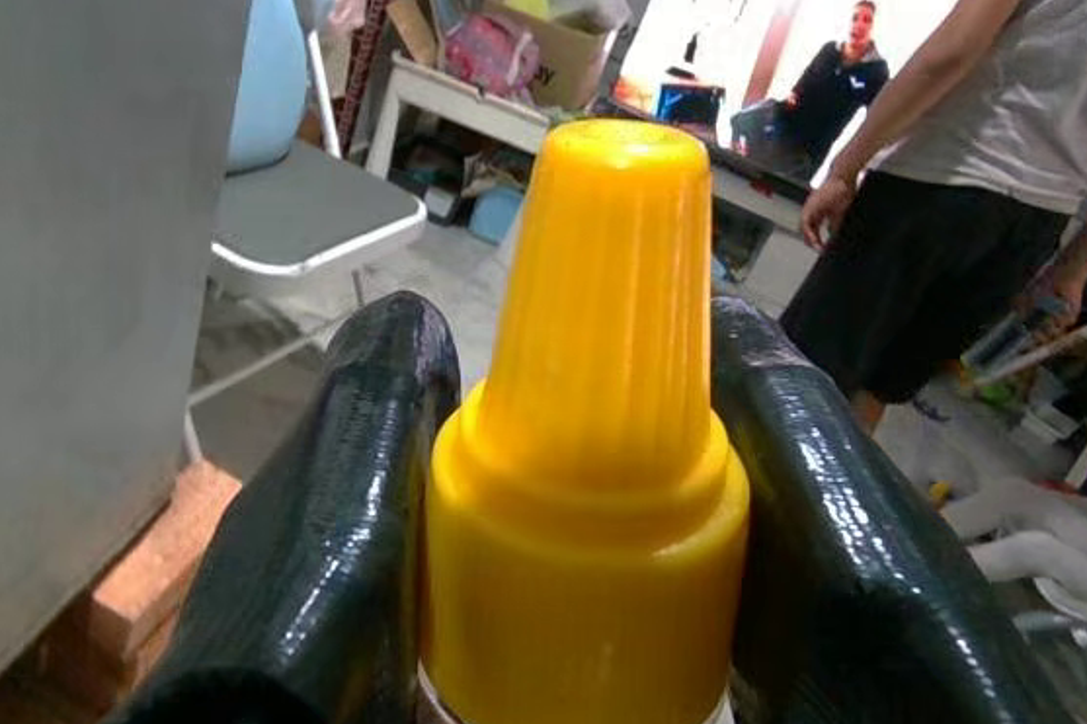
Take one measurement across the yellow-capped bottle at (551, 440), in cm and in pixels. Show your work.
True span ≈ 2.6 cm
Edges: (437, 435), (735, 448)
Apparent span = sqrt((735 - 437)^2 + (448 - 435)^2) = 298 px
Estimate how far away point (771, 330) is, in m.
0.085
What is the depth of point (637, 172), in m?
0.062
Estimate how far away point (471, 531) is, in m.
0.065
